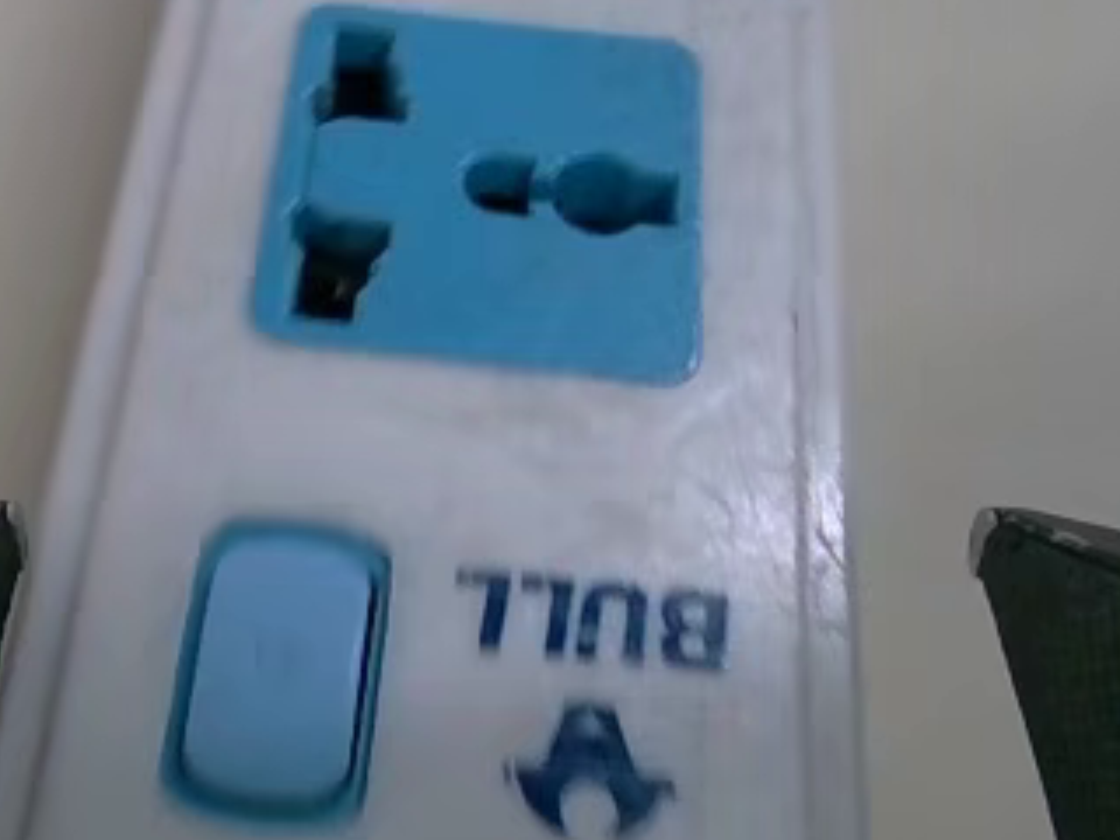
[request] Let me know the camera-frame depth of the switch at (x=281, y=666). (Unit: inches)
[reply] 3.3 inches
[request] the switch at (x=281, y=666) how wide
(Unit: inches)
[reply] 0.5 inches
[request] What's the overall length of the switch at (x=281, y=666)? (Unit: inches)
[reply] 0.7 inches
